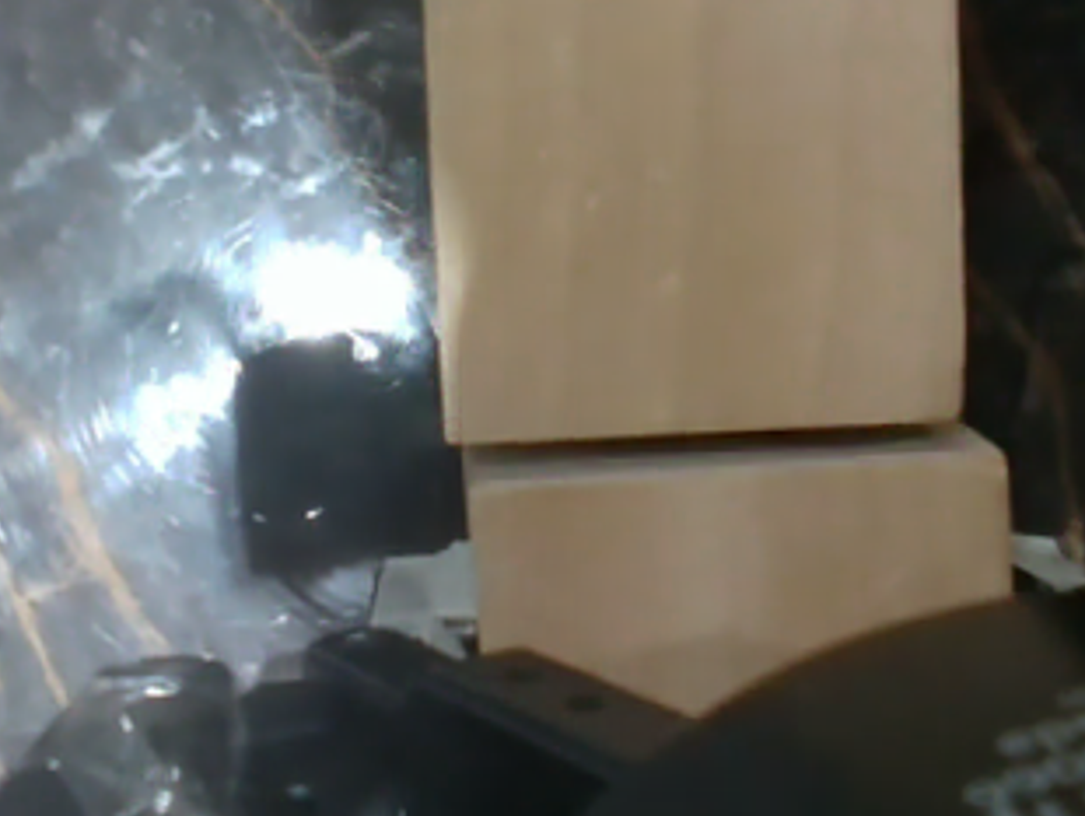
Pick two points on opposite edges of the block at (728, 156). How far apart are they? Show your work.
Physical size ≈ 5.7 cm
Edge pixels: (435, 170), (959, 145)
Apparent size = √((959 - 435)² + (170 - 145)²) = 525 px
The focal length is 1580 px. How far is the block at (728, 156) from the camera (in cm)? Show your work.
Distance from the camera = focal length · physical size / apparent size = 1580 · 5.7 / 525 = 17.2 cm
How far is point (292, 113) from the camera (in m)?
0.228
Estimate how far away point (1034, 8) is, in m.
0.229
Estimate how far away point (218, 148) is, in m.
0.229
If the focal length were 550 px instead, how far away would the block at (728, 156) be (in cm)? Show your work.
Distance from the camera = focal length · physical size / apparent size = 550 · 5.7 / 525 = 6.0 cm
